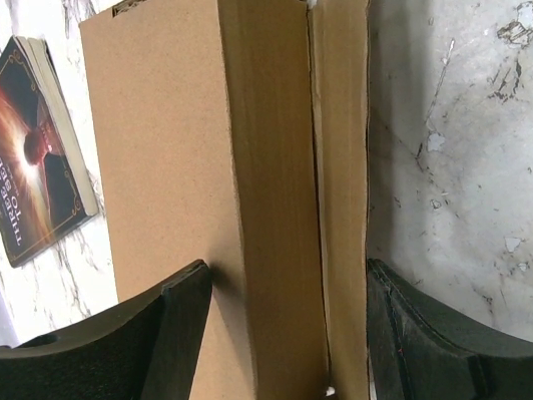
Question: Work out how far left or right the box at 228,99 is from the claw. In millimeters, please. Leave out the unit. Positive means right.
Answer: -18

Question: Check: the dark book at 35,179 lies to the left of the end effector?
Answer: Yes

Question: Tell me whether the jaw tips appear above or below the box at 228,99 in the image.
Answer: Below

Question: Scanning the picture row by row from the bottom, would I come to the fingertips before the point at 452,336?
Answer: No

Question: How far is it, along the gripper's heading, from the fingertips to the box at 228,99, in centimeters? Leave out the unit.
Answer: 3.2

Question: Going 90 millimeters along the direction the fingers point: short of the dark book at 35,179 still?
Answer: Yes

